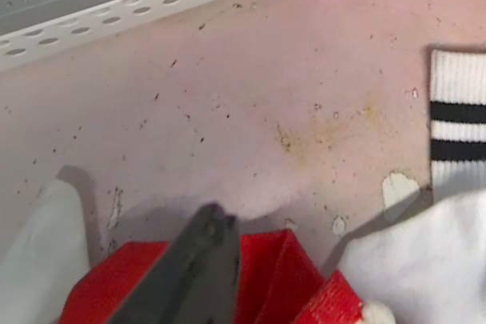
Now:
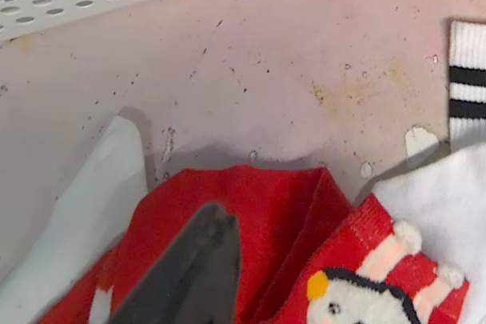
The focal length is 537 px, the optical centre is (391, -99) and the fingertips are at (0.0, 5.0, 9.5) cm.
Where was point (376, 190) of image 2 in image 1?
[349, 250]
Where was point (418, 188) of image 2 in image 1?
[396, 247]
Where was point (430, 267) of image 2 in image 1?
out of view
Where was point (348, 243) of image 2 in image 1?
out of view
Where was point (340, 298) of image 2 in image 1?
out of view
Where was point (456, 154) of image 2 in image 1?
[438, 204]
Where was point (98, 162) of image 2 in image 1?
[32, 236]
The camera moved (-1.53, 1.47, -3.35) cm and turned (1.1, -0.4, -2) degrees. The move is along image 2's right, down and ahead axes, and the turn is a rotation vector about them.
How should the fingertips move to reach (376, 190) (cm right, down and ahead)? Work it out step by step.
Match in image 1: (349, 250)
Lens distortion: small
Without the rotation = (349, 250) rotated by (-1.1, 0.4, 2) degrees = (340, 263)
Disparity in y = 263 - 190 = 73 px
Pixels from centre = 263 - (-99) = 362 px
Depth = (focal length * move down - pixels from centre * move ahead) / disparity = (537 * 1.47 - 362 * (-3.35)) / 73 = (789.39 - (-1212.7)) / 73 = 2002.09 / 73 = 27.4 cm
Right of the camera ~ -0.8 cm
Down from the camera ~ 13.7 cm
Offset = (right, down, depth) - fingertips = (-0.8, 13.7, 27.4) - (0.0, 5.0, 9.5) = (-0.8, 8.7, 17.9) cm
Would closing now pinch that exact spot? no
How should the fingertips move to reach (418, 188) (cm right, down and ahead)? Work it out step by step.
Match in image 1: (396, 247)
Lens distortion: small
Without the rotation = (396, 247) rotated by (-1.1, 0.4, 2) degrees = (387, 262)
Disparity in y = 262 - 188 = 74 px
Pixels from centre = 262 - (-99) = 361 px
Depth = (focal length * move down - pixels from centre * move ahead) / disparity = (537 * 1.47 - 361 * (-3.35)) / 74 = (789.39 - (-1209.35)) / 74 = 1998.74 / 74 = 27.0 cm
Right of the camera ~ 1.4 cm
Down from the camera ~ 13.4 cm
Offset = (right, down, depth) - fingertips = (1.4, 13.4, 27.0) - (0.0, 5.0, 9.5) = (1.4, 8.4, 17.5) cm
Would closing now pinch that exact spot? no
